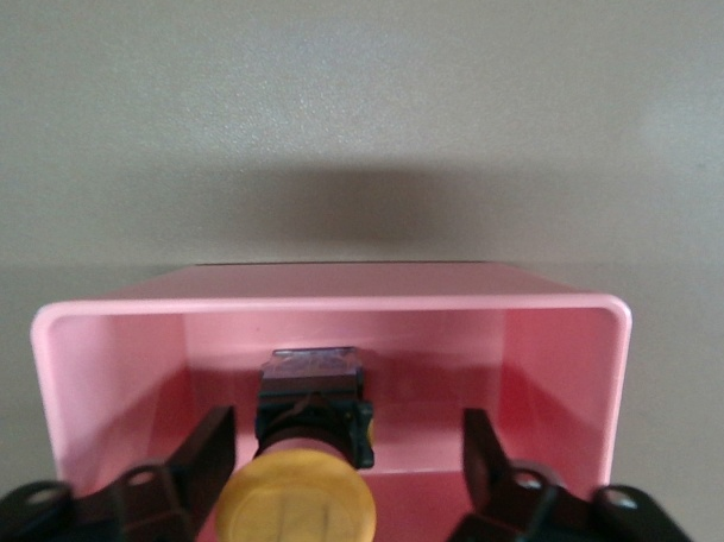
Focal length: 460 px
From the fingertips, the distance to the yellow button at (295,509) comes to 6.0 cm.
